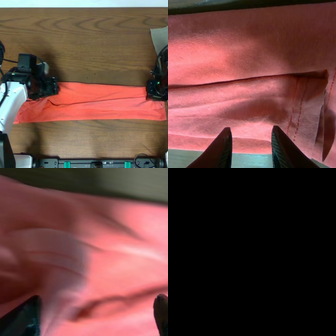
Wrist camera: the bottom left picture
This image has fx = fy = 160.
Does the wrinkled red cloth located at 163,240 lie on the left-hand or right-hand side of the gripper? It's right for the wrinkled red cloth located at 163,240.
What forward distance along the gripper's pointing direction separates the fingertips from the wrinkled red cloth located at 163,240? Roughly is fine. About 10 cm along the axis.
